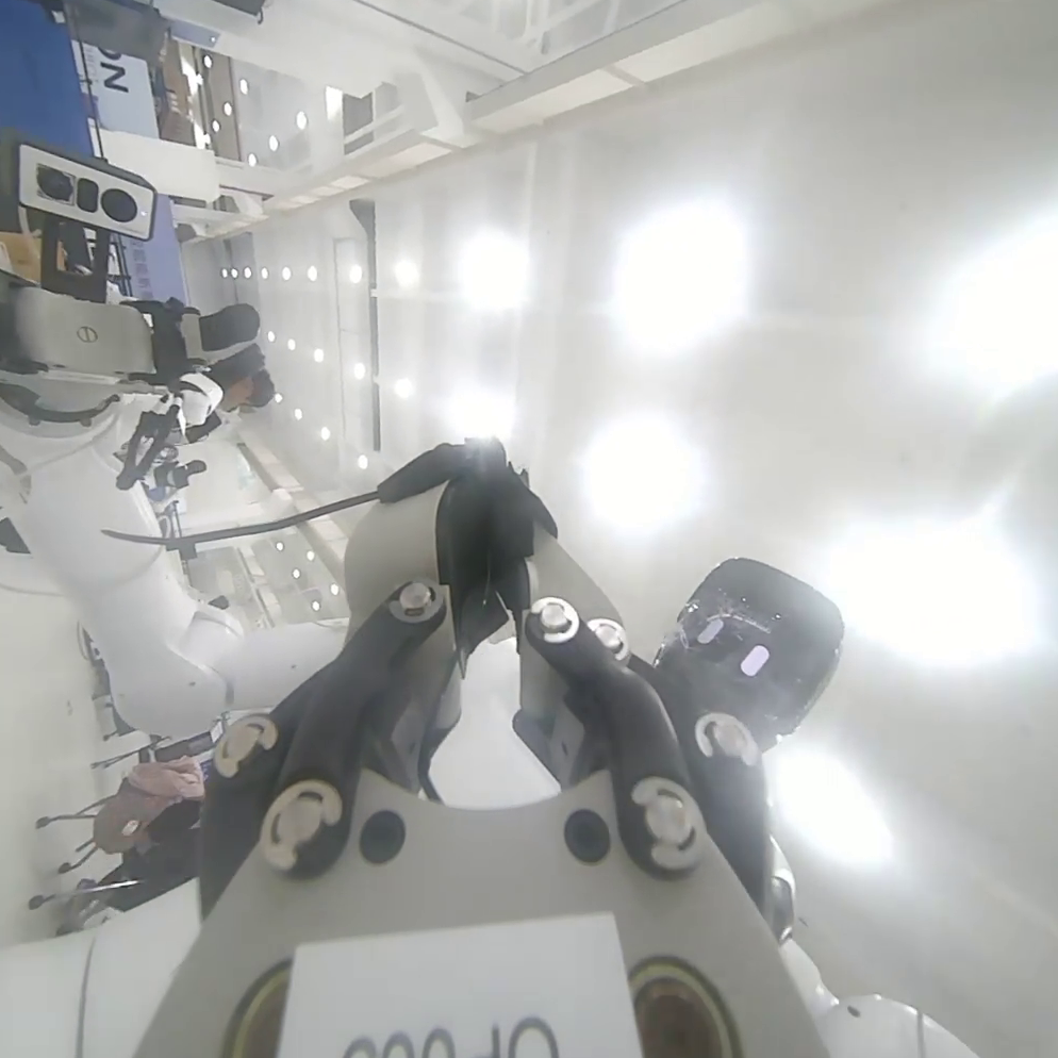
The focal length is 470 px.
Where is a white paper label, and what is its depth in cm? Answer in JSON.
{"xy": [540, 991], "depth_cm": 4.7}
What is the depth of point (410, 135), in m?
5.391
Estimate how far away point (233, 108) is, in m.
6.243
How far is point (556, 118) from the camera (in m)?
4.744
